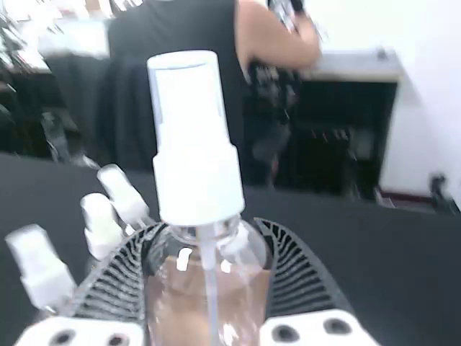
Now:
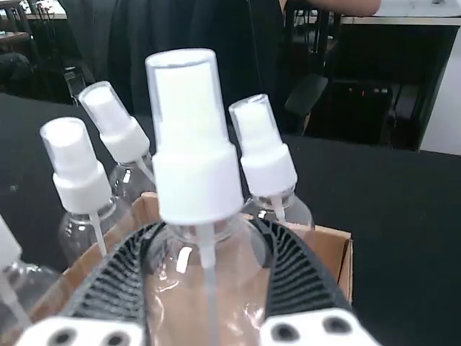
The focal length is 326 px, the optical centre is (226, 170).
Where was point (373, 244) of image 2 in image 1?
hidden
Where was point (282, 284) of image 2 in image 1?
on the gripper
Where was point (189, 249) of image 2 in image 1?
moved
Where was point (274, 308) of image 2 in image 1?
on the gripper
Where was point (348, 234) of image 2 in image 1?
hidden
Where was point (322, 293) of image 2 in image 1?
on the gripper
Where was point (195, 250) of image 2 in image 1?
moved
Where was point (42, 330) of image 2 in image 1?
on the gripper
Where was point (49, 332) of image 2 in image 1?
on the gripper
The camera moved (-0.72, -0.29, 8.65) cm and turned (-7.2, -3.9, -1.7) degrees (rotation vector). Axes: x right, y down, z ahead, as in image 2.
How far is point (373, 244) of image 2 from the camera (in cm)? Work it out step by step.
In image 1: hidden, so can't triangulate
Depth ~ 24.8 cm
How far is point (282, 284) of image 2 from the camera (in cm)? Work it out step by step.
In image 1: it moves with the camera, so can't triangulate
Depth ~ 9.1 cm
